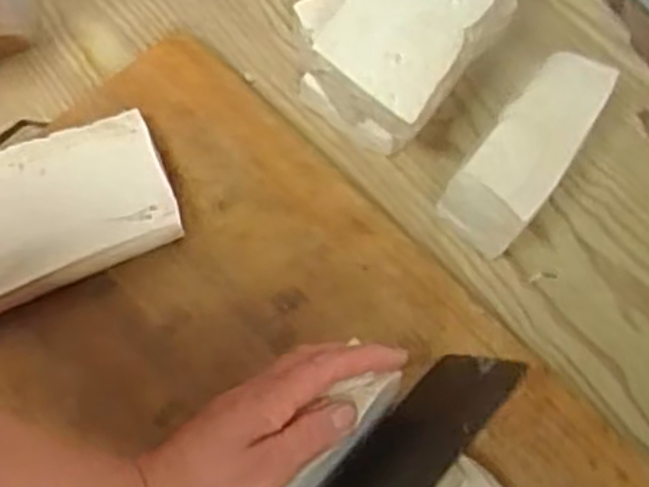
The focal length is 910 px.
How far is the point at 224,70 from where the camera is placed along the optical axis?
616 millimetres

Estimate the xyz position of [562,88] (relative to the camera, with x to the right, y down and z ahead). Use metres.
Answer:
(0.148, -0.097, 0.564)

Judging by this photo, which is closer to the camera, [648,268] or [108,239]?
[108,239]

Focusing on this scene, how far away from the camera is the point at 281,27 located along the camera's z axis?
64.6 centimetres

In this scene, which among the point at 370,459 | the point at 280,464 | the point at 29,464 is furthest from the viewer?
the point at 370,459

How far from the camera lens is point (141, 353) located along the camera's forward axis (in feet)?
1.777

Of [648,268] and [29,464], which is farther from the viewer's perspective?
[648,268]

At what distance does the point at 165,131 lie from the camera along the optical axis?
59.8 centimetres

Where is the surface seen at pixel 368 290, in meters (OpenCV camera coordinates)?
(0.027, 0.028, 0.555)

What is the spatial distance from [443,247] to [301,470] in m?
0.198

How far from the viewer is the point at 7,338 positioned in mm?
542

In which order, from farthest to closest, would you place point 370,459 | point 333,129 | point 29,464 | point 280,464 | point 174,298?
1. point 333,129
2. point 174,298
3. point 370,459
4. point 280,464
5. point 29,464

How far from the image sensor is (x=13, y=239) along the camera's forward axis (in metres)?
0.527

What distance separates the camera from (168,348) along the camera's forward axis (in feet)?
1.780

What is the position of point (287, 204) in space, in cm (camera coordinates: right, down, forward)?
(-2.3, -2.5, 57.3)

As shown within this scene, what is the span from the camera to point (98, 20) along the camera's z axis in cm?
64.9

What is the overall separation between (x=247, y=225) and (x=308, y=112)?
3.95 inches

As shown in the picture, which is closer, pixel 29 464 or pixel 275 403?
pixel 29 464

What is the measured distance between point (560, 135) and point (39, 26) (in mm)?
367

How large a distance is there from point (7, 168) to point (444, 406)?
29.2 cm

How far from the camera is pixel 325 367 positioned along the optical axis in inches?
17.91

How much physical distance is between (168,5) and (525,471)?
0.402m

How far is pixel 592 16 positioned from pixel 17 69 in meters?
0.413
